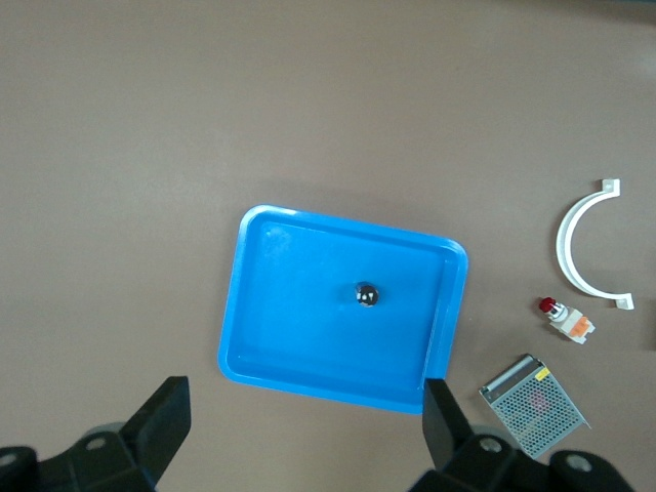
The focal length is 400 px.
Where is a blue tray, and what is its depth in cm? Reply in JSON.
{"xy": [299, 333], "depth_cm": 60.7}
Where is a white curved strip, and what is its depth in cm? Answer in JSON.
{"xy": [609, 185], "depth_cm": 58.8}
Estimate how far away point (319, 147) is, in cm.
59.4
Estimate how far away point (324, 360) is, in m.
0.610
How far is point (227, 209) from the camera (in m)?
0.596
